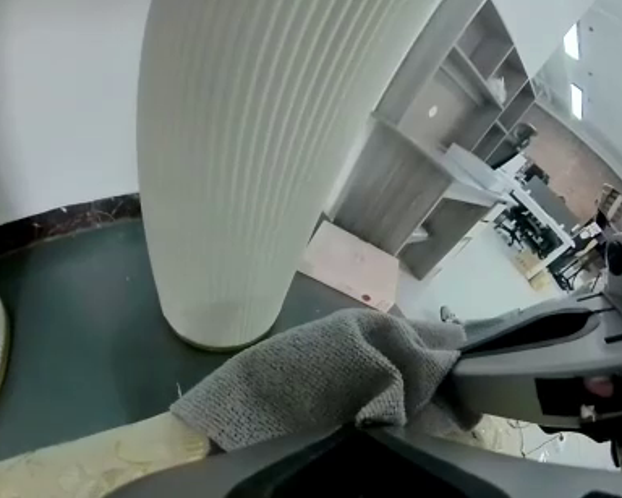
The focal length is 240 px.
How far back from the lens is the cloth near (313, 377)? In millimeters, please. roughly 102mm
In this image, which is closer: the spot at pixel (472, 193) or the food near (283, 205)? can't see any food
